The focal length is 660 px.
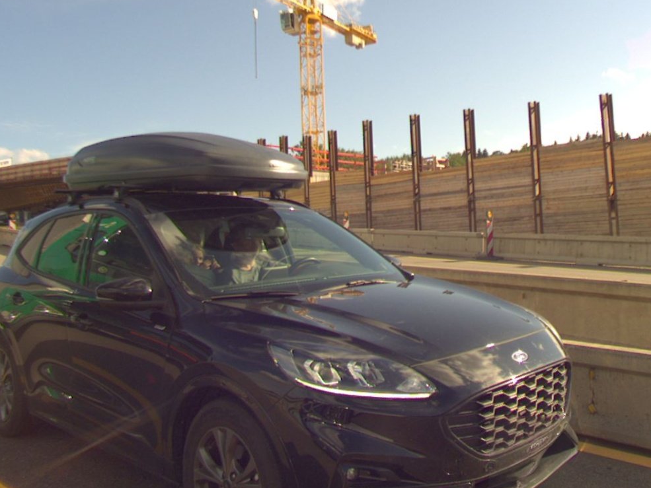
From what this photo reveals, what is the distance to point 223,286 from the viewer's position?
5.06m

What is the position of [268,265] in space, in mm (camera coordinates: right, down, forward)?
(-424, 151, 5052)

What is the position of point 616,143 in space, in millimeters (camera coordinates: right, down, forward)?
(10985, -3685, 23881)

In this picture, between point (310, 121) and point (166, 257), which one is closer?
point (166, 257)

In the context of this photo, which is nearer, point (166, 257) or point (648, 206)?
point (166, 257)

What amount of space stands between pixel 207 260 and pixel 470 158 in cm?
2496

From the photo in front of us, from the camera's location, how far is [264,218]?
491 cm

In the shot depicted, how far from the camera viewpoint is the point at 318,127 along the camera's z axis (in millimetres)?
76632

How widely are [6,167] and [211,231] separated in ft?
223

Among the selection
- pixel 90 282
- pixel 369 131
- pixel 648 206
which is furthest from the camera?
pixel 369 131

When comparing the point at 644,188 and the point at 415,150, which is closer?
the point at 644,188

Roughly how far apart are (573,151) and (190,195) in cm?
2325

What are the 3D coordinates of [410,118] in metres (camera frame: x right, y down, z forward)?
(4.08, -5.80, 30.80)

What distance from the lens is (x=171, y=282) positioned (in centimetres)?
506

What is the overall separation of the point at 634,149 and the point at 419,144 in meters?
10.3

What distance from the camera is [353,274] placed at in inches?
179

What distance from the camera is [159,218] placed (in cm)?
445

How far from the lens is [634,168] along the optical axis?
23.4 meters

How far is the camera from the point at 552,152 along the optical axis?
2572cm

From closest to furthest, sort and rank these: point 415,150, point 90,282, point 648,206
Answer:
point 90,282 < point 648,206 < point 415,150

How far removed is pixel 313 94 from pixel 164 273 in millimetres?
74160

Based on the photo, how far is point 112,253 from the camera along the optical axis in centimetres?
393

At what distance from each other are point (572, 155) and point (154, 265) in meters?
23.2
